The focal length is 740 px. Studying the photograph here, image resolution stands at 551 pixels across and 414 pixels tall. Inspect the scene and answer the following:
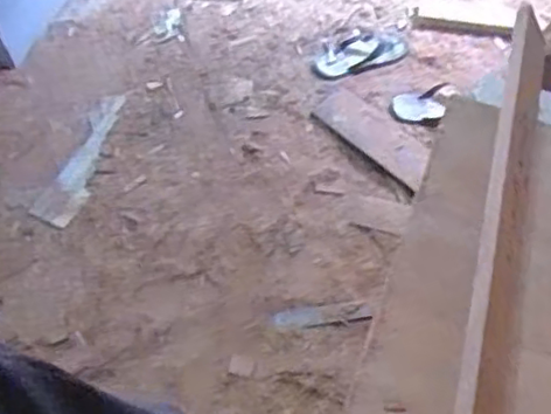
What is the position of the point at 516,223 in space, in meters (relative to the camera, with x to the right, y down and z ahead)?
(0.238, 0.017, 0.716)

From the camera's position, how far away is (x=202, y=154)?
174.4 centimetres

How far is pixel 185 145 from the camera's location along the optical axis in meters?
1.746

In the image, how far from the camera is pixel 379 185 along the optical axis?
69.13 inches

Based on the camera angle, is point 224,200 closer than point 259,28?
Yes

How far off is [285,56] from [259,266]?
579 mm

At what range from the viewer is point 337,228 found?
5.544ft

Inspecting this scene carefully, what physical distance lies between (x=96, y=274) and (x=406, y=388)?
1.024 m

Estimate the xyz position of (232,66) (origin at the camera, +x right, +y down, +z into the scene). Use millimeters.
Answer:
(-106, -354, 1861)

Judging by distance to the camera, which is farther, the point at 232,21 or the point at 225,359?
the point at 232,21

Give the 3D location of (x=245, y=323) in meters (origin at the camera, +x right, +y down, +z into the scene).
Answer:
(-0.060, 0.241, 1.566)

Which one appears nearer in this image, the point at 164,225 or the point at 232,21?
the point at 164,225

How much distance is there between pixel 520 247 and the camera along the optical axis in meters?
0.717

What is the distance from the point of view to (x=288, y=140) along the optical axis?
1.775 metres

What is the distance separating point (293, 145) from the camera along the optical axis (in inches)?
69.67

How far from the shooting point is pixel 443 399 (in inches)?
26.02

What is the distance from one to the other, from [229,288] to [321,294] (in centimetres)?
19.7

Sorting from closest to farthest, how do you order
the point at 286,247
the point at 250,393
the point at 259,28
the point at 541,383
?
the point at 541,383
the point at 250,393
the point at 286,247
the point at 259,28

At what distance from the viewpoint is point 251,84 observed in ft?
6.016

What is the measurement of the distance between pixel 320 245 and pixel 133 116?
527 millimetres

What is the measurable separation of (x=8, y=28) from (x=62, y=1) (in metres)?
0.231

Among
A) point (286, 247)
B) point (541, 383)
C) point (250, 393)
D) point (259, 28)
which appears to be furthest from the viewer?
point (259, 28)

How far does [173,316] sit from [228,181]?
33.6cm
